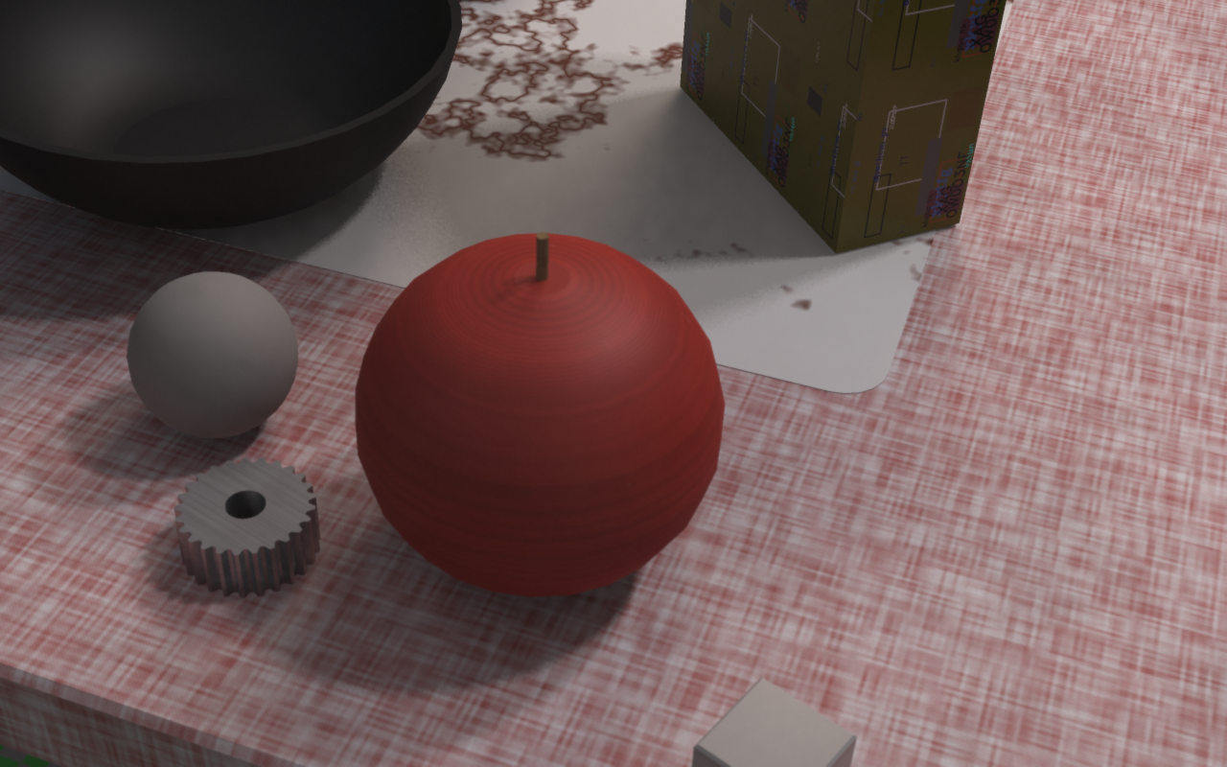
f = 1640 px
Estimate depth: the bowl. No need to be exact.
Answer: 20 inches
Is the width of the ball above 0.7 inches?
Answer: yes
